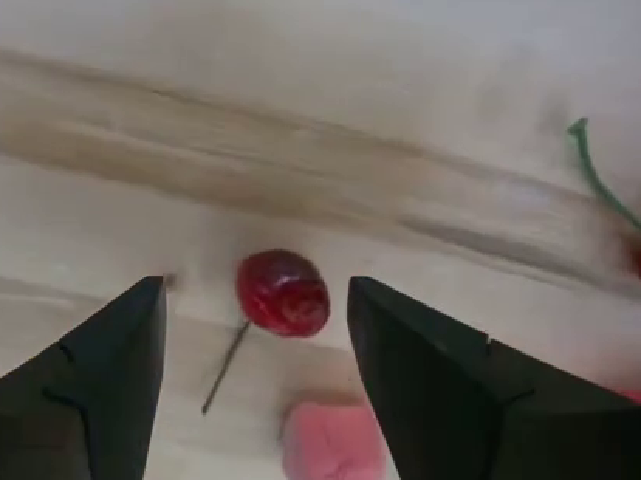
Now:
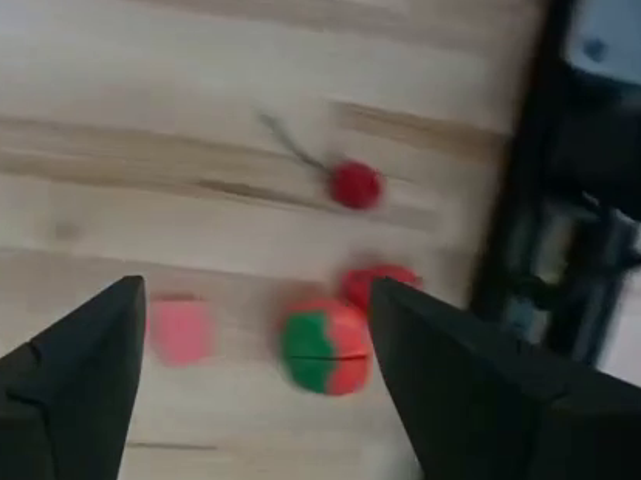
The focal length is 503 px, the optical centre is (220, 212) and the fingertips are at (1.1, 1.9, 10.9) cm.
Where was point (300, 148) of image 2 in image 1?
[601, 180]
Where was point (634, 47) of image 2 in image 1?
out of view
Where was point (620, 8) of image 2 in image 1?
out of view
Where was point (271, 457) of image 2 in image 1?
out of view
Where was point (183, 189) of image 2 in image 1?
[378, 230]
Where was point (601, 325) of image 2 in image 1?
out of view
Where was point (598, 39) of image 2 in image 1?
out of view
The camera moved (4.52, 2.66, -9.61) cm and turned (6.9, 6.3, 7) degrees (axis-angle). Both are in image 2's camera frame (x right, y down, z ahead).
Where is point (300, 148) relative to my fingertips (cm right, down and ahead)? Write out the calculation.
Same point in image 1: (601, 180)
Lens distortion: small
Without the rotation = (601, 180) rotated by (-6.9, -6.3, -7) degrees = (516, 201)
Shift in x = 516 - 300 = 216 px
Pixels from centre = 516 - 220 = 296 px
Depth = (focal length * move right - pixels from centre * move ahead) / shift = (503 * 4.52 - 296 * (-9.61)) / 216 = (2273.56 - (-2844.56)) / 216 = 5118.12 / 216 = 23.7 cm
Right of the camera = (x - centre x) * depth / focal length = (300 - 220) * 23.7 / 503 = 3.8 cm
Down from the camera = (y - centre y) * depth / focal length = (148 - 212) * 23.7 / 503 = -3.0 cm
Offset = (right, down, depth) - fingertips = (3.8, -3.0, 23.7) - (1.1, 1.9, 10.9) = (2.7, -4.9, 12.8) cm
Would the fingertips close on that exact spot? no
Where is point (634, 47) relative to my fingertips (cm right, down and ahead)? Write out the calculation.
Same point in image 1: out of view, so can't triangulate
Depth ~ 22.7 cm
Right of the camera ~ 19.0 cm
Down from the camera ~ -7.6 cm
Offset = (right, down, depth) - fingertips = (19.0, -7.6, 22.7) - (1.1, 1.9, 10.9) = (17.9, -9.5, 11.8) cm
Would the fingertips close on that exact spot? no
